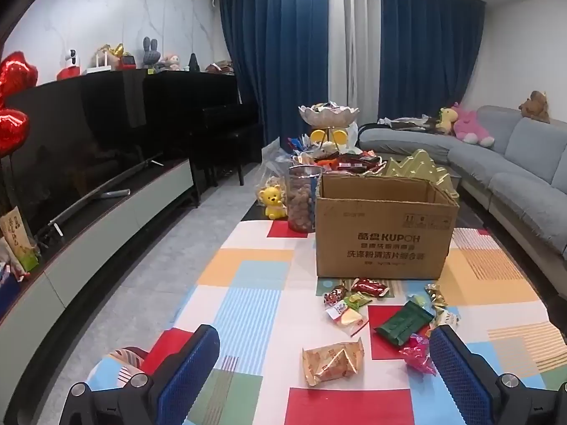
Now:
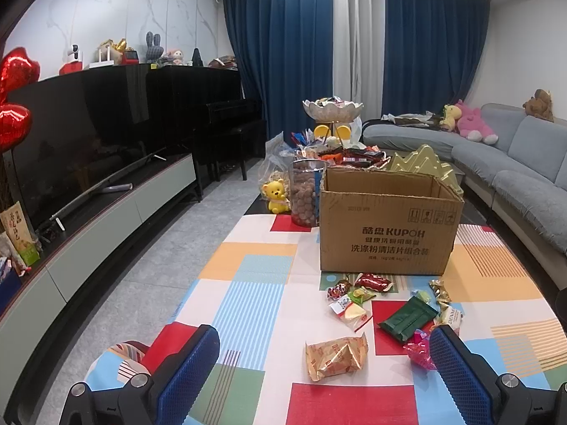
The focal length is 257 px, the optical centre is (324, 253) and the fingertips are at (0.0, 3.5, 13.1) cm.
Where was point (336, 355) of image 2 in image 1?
[332, 360]
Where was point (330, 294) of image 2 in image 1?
[327, 299]
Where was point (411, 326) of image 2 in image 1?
[407, 331]
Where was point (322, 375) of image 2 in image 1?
[318, 380]
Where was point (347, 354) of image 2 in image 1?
[343, 359]
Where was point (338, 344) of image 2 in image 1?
[334, 349]
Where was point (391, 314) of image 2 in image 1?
[387, 319]
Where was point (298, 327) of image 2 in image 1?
[295, 333]
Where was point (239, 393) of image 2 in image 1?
[237, 398]
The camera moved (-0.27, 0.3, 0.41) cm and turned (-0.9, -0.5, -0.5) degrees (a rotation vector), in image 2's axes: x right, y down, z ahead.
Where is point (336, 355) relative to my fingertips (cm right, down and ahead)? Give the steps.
In image 1: (332, 360)
Lens distortion: small
Corrected for the turn = (332, 360) rotated by (0.9, 0.5, 0.5) degrees = (333, 355)
Parallax in x = 333 - 336 = -3 px, too small to triangulate
Depth ≈ 27.8 cm
Right of the camera ≈ 1.3 cm
Down from the camera ≈ 11.7 cm
Offset = (right, down, depth) - fingertips = (1.3, 11.7, 27.8) - (0.0, 3.5, 13.1) = (1.3, 8.2, 14.7) cm
Would closing now pinch that exact spot? no
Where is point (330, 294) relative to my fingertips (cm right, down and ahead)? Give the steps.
In image 1: (327, 299)
Lens distortion: small
Corrected for the turn = (327, 299) rotated by (0.9, 0.5, 0.5) degrees = (329, 295)
Parallax in x = 329 - 330 = -1 px, too small to triangulate
Depth ≈ 39.5 cm
Right of the camera = (x - centre x) × depth / focal length = (330 - 324) × 39.5 / 257 = 0.9 cm
Down from the camera = (y - centre y) × depth / focal length = (294 - 253) × 39.5 / 257 = 6.3 cm
Offset = (right, down, depth) - fingertips = (0.9, 6.3, 39.5) - (0.0, 3.5, 13.1) = (0.9, 2.8, 26.4) cm
Would closing now pinch that exact spot? no
